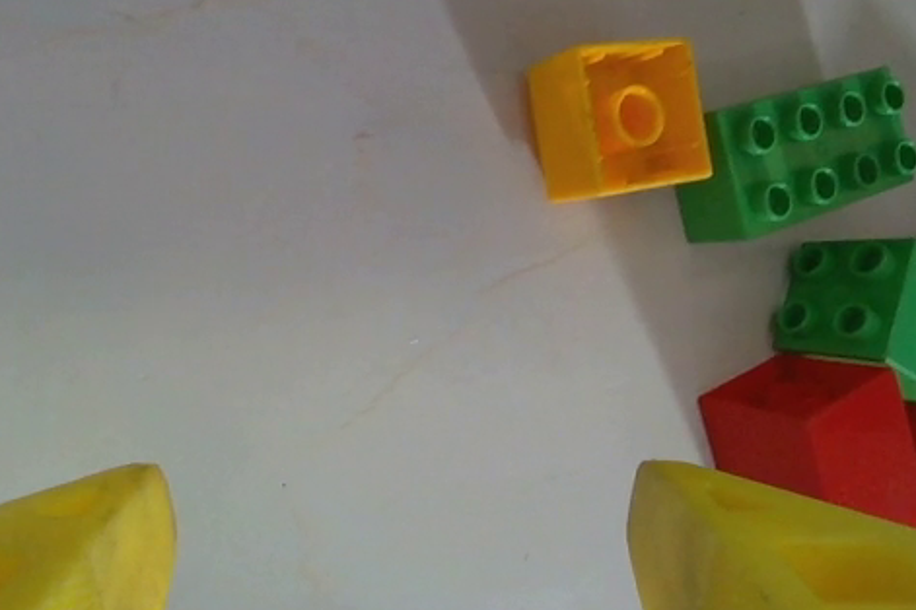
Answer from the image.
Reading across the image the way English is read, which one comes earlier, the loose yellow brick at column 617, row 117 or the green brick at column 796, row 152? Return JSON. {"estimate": "the loose yellow brick"}
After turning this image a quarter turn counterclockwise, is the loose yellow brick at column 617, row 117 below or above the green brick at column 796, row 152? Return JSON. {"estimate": "below"}
